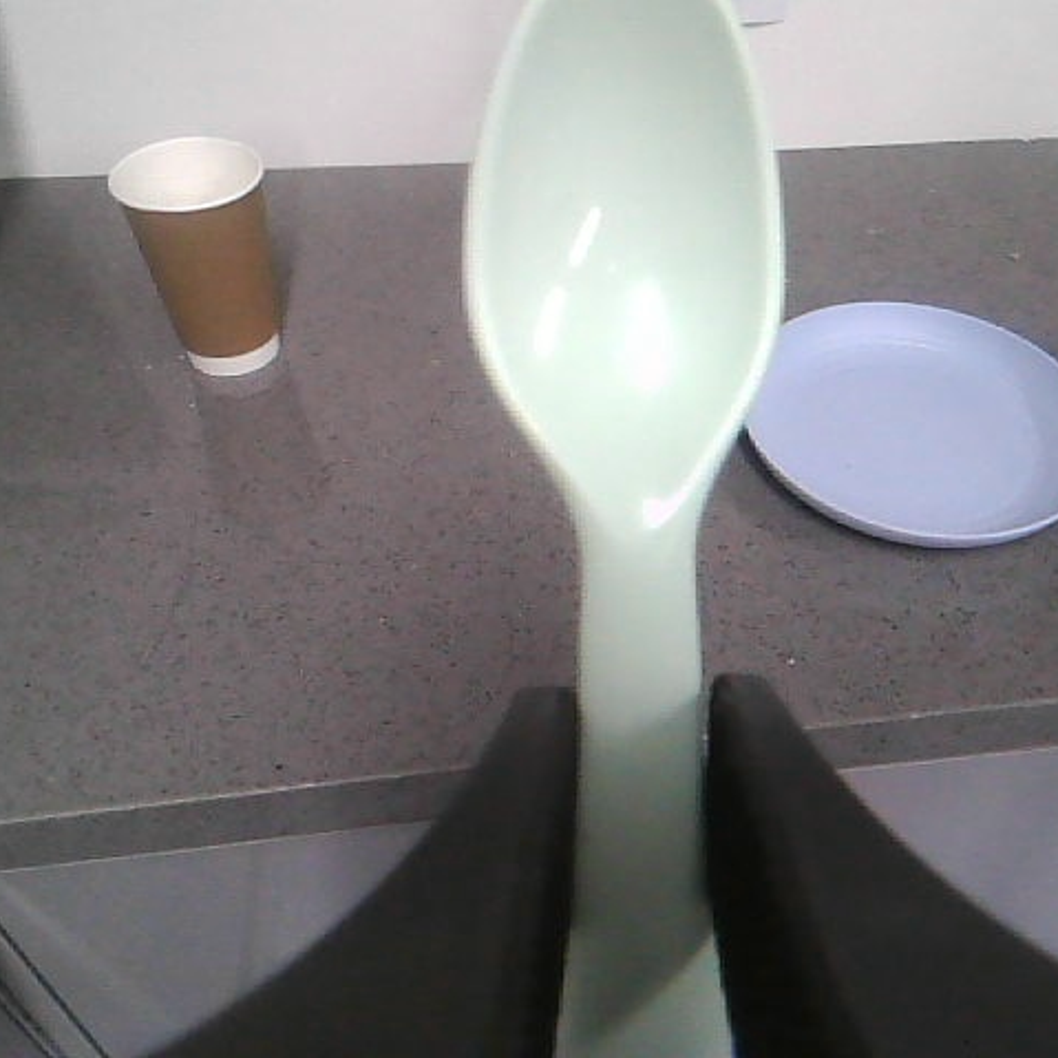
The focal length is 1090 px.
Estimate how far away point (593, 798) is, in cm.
11.1
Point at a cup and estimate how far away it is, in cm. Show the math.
Pixel: (186, 191)
Edge pixels: (156, 278), (266, 227)
Span in pixels = sqrt((266 - 156)^2 + (278 - 227)^2) = 121 px
Real span ≈ 7.3 cm
Distance = focal length * real span / span in pixels = 1090 * 7.3 / 121 = 65.8 cm
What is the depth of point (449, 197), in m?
0.892
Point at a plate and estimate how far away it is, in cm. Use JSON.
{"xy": [917, 422], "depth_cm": 70.3}
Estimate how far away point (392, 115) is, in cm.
90.3
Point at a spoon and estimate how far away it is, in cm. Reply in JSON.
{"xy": [623, 224], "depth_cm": 15.2}
